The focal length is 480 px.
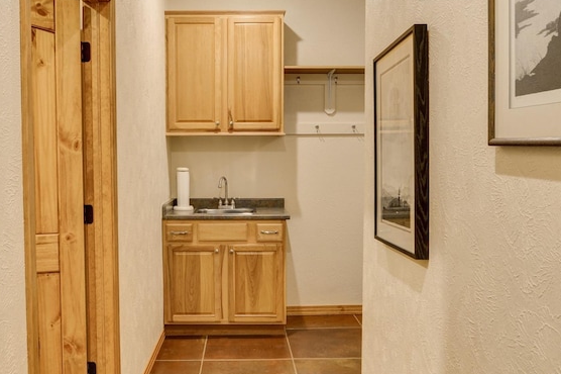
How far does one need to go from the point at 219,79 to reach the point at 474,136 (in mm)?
2980

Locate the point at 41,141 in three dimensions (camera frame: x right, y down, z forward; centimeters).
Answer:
(-111, -21, 222)

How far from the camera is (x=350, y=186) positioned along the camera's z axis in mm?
4337

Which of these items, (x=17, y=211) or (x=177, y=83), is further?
(x=177, y=83)

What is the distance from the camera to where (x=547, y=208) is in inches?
35.0

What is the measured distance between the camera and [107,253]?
228 cm

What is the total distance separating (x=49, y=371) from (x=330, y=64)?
3.17m

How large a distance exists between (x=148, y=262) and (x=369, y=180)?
1.72 m

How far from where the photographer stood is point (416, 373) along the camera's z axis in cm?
158

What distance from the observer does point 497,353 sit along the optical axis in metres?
1.07

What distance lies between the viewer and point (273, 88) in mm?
3911

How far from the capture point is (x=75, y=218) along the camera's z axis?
7.34 ft

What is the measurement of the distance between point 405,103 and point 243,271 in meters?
2.44

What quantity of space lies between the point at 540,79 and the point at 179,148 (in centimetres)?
358

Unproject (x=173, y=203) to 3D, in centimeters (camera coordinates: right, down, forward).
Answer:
(-93, 14, 413)

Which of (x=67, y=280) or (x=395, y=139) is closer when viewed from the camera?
(x=395, y=139)

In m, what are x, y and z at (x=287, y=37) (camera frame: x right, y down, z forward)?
(0.06, -1.32, 4.20)

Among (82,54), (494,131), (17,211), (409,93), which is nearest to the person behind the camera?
(494,131)

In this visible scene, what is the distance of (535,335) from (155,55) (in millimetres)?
3154

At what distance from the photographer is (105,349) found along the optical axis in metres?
2.29

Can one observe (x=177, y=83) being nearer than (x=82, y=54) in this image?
No

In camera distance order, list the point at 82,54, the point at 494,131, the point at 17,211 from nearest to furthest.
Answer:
the point at 494,131 → the point at 17,211 → the point at 82,54

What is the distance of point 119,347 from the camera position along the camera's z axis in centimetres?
237
